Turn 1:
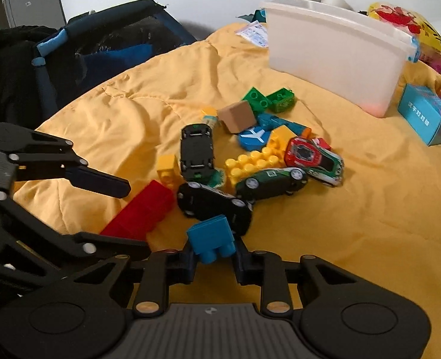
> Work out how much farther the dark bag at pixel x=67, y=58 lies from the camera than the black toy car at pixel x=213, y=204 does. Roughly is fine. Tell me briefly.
Roughly 233 millimetres.
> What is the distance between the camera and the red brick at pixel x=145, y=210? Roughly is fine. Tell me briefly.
171 millimetres or so.
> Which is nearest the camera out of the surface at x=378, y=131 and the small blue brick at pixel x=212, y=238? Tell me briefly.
Should be the small blue brick at pixel x=212, y=238.
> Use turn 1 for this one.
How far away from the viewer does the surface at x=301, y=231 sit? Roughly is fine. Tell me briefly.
Estimated at 173 millimetres.
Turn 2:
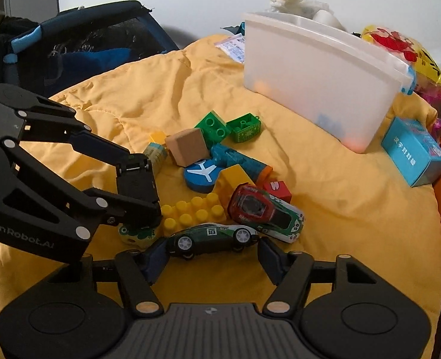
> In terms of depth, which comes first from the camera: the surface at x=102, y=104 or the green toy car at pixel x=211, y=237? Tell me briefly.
The green toy car at pixel x=211, y=237.
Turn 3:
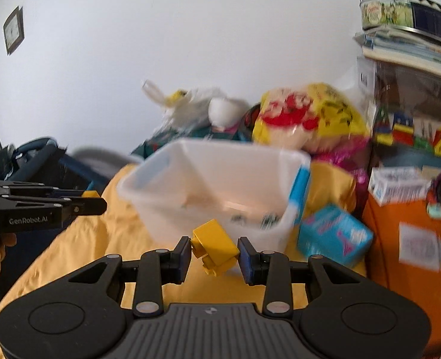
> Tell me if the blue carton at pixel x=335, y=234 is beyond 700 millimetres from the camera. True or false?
false
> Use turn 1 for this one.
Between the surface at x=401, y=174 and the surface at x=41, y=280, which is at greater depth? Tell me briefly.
My answer is the surface at x=401, y=174.
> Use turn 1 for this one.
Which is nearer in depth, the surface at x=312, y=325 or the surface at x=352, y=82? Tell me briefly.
The surface at x=312, y=325, by the look of it.
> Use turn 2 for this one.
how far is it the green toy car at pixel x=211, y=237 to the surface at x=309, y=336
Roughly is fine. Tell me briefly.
Around 93 millimetres, point to point.
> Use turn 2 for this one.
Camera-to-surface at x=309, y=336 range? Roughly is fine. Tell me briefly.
Approximately 42 millimetres.
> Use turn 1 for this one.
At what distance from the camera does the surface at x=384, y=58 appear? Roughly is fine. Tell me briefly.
213 millimetres, roughly.
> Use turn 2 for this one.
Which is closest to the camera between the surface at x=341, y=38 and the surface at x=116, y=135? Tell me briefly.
The nearer one is the surface at x=116, y=135.
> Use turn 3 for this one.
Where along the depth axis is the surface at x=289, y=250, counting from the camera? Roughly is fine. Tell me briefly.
Somewhere near 356 millimetres.
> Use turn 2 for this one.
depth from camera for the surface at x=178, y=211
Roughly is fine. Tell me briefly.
164 millimetres.
